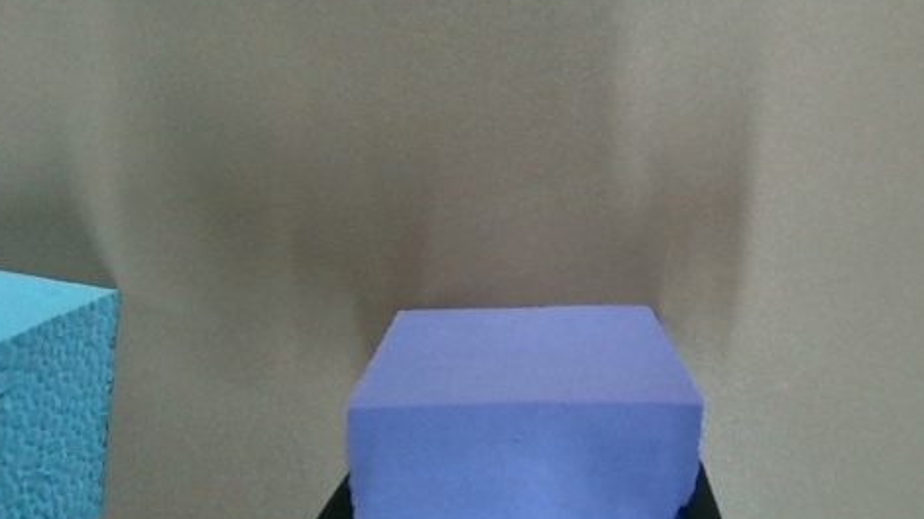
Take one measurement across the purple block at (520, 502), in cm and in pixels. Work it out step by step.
True size ~ 5.5 cm
Endpoints: (354, 502), (683, 502)
Size in pixels = 683 - 354 = 329 px
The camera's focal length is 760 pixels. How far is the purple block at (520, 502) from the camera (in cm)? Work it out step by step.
Distance = focal length * true size / size in pixels = 760 * 5.5 / 329 = 12.7 cm
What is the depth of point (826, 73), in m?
0.18
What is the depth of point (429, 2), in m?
0.17
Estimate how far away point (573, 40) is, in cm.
17.3
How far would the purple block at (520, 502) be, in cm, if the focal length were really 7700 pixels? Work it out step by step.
Distance = focal length * true size / size in pixels = 7700 * 5.5 / 329 = 128.7 cm
